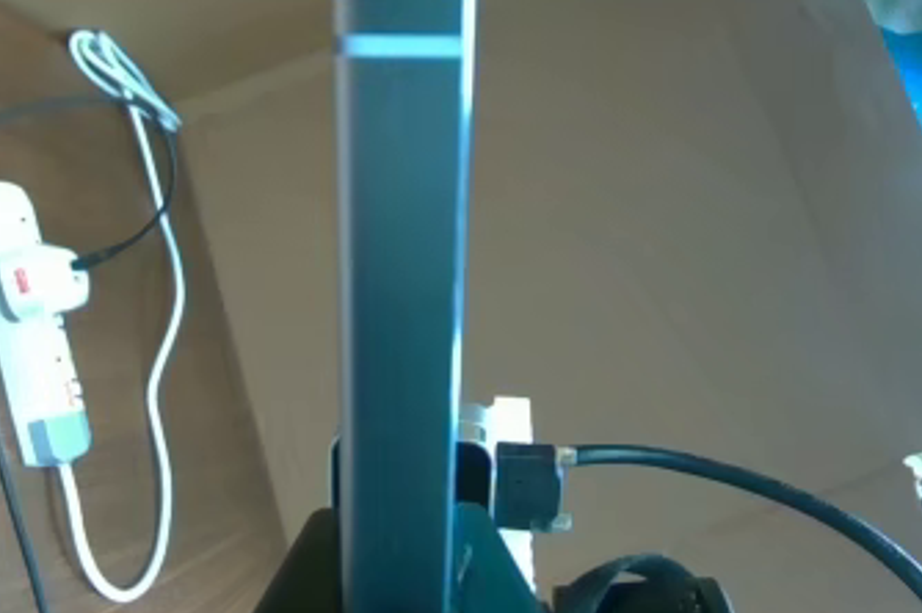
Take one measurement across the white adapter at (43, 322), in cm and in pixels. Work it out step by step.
Actual size ≈ 20.2 cm
Edge pixels: (10, 183), (75, 457)
Apparent size = sqrt((75 - 10)^2 + (457 - 183)^2) = 282 px
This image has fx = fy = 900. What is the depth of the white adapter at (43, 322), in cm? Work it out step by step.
Distance = focal length * actual size / apparent size = 900 * 20.2 / 282 = 64.5 cm
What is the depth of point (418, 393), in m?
0.066
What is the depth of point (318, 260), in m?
1.029
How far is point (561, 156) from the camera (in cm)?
97.0
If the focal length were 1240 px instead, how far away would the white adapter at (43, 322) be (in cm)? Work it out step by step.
Distance = focal length * actual size / apparent size = 1240 * 20.2 / 282 = 88.8 cm
